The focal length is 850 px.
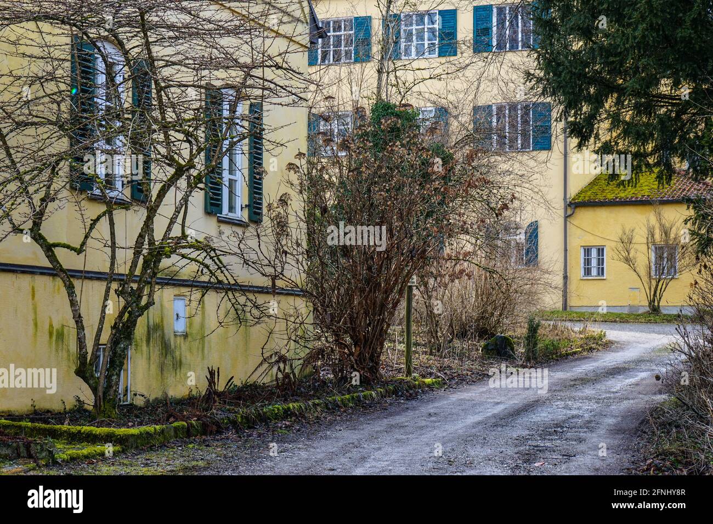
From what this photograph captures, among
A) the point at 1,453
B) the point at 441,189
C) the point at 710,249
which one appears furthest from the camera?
the point at 441,189

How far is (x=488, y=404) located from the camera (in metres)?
11.5

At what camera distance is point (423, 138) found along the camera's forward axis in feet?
41.9

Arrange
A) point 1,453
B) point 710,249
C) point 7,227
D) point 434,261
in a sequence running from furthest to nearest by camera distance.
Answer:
point 434,261
point 710,249
point 7,227
point 1,453

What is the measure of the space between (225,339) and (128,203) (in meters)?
3.53

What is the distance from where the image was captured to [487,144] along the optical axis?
1959 cm

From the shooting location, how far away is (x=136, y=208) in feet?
33.8

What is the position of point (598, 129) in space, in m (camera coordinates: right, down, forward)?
(3.33, -1.82, 11.67)

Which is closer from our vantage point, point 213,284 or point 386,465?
point 386,465

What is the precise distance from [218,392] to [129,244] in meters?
2.07

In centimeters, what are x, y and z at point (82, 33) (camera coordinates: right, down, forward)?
(-255, -213, 788)

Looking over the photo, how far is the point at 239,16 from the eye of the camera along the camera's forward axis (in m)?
11.1

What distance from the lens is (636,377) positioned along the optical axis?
47.5 feet

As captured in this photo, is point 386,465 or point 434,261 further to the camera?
point 434,261

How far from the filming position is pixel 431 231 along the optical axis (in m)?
11.6

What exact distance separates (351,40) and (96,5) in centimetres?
1853

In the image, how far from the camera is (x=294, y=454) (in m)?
8.02

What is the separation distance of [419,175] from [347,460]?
5.61m

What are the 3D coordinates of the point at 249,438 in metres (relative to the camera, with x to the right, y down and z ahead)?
(-1.11, 1.83, 8.79)

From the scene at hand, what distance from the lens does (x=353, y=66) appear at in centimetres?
2144

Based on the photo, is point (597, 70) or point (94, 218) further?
point (597, 70)

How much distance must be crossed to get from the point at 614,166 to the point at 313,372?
200 inches

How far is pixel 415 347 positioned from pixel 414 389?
374cm
